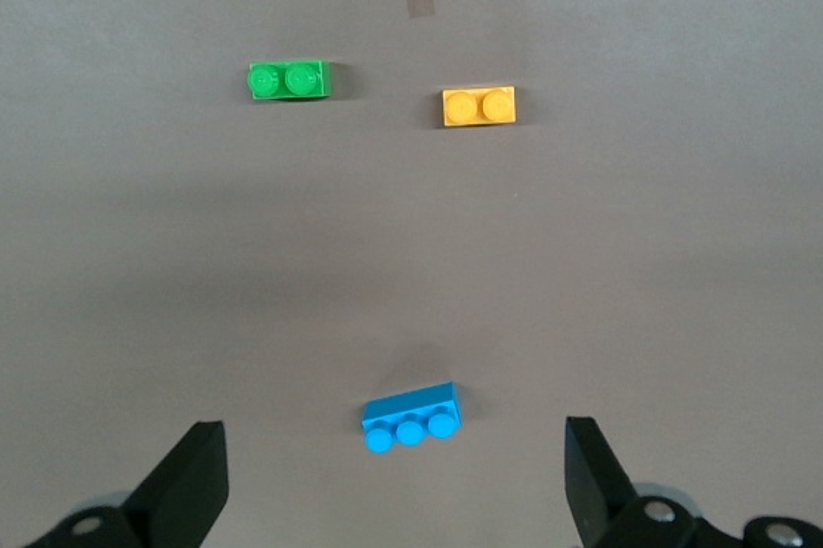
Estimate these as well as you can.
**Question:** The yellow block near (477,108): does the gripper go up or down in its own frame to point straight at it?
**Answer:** up

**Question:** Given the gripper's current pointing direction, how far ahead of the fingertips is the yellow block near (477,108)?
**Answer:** 0.352 m

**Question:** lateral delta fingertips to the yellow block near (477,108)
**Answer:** right 0.048 m

